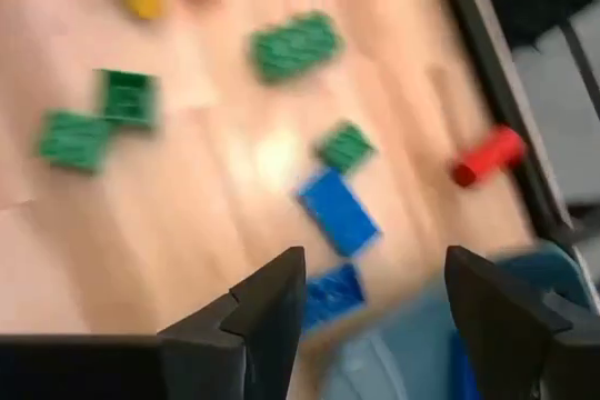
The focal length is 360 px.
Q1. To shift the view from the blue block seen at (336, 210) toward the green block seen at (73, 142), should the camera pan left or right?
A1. Left.

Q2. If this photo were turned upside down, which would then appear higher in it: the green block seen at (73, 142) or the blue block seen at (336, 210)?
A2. The blue block.

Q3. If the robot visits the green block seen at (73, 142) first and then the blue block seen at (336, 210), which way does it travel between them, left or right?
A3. Right.

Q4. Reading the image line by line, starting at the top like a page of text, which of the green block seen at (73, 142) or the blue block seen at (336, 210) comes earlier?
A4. The green block.

